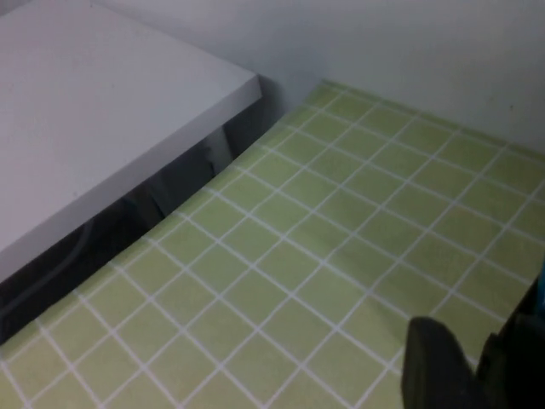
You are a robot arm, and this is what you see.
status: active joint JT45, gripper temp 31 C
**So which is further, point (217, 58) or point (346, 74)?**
Of point (217, 58) and point (346, 74), the more distant from the viewpoint is point (217, 58).

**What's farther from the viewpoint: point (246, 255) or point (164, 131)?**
Of the pair point (246, 255) and point (164, 131), the one farther out is point (164, 131).

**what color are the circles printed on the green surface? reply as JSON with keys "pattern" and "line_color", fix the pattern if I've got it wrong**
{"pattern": "grid of squares, not circles", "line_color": "white"}

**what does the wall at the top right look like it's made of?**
It looks like smooth painted plaster or drywall, though the photo doesn't show enough to be certain.

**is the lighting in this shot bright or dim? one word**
Dim

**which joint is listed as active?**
Joint JT45

